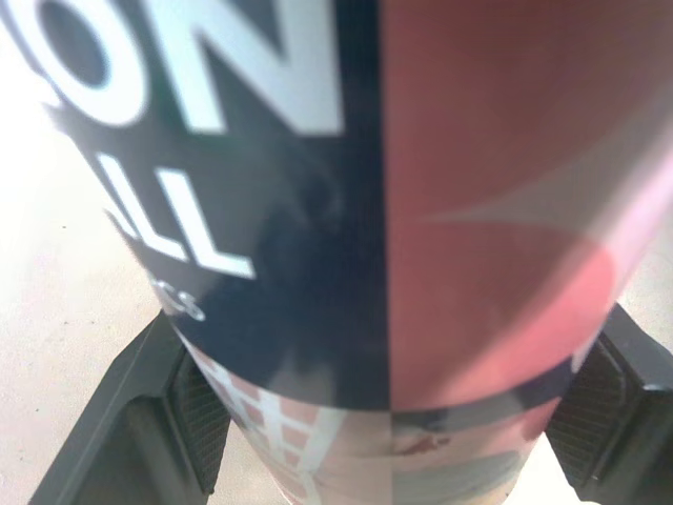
- What distance separates pixel (609, 184) from the camera (centimetres)?
- 4.3 cm
- Checking: how far is pixel (86, 314) from pixel (105, 327) (centimetres)?
- 0.8 cm
- Determine whether pixel (532, 433) or pixel (105, 327) is closer to the camera.
- pixel (532, 433)
- what depth is pixel (268, 158) at
Answer in centimetres.
- 4.0 cm
